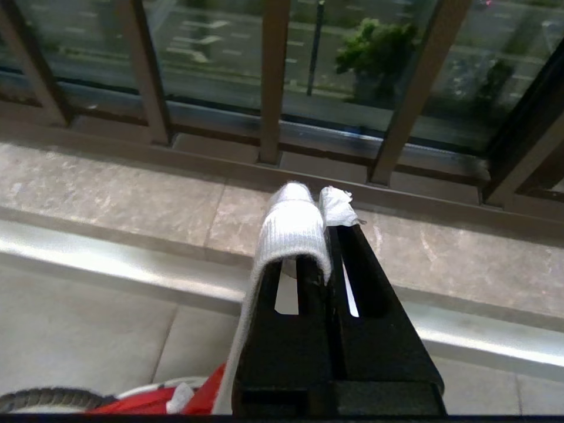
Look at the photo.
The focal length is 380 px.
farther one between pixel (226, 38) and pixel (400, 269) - Pixel (400, 269)
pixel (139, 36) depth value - 345 mm
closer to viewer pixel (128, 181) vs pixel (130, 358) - Pixel (128, 181)
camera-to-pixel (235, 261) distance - 462 mm
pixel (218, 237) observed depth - 455 mm
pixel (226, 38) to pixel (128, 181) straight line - 229 mm
